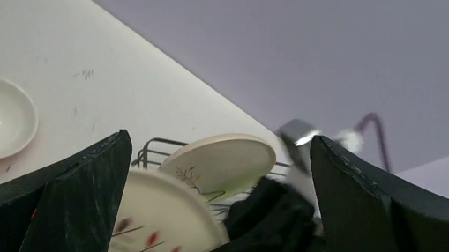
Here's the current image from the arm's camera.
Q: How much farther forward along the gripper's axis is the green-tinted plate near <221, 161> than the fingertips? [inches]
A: Around 7.9 inches forward.
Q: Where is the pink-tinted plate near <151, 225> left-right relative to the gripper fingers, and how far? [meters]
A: 0.053 meters to the left to line up with the pink-tinted plate near <151, 225>.
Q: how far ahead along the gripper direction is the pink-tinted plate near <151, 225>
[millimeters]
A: That'd be 6 millimeters.
